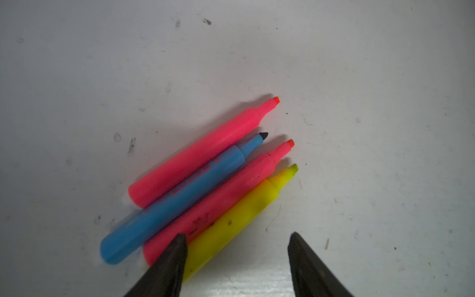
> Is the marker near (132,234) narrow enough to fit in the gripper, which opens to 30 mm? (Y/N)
Y
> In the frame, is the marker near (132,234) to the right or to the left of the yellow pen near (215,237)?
left
